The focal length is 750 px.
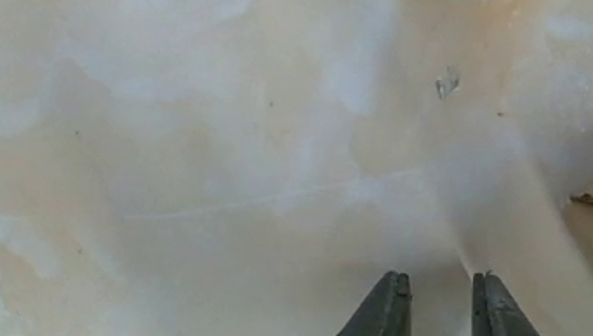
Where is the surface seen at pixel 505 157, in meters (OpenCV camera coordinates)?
(0.043, -0.002, 0.150)

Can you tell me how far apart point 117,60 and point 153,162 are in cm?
2.1

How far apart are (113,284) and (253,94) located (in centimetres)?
4.6

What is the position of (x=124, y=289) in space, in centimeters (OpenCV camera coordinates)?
(-3.3, 2.4, 15.4)

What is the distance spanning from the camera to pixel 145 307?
0.15 m

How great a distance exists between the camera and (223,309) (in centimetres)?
15.3

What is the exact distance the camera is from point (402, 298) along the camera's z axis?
0.13 m

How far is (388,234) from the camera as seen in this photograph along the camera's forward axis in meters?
0.15

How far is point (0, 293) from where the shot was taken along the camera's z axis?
155 millimetres

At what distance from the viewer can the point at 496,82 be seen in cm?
14.9

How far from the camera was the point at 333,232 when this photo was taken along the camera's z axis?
152 millimetres

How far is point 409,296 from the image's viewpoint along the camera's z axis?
137 millimetres

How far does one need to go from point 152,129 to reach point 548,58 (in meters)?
0.08

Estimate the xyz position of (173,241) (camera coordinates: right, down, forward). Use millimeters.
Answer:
(-23, 14, 153)

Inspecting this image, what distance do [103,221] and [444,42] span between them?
7.5cm

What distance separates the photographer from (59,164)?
6.05 inches

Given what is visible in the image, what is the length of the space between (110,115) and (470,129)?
7.0 cm

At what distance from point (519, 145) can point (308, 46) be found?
0.05 m
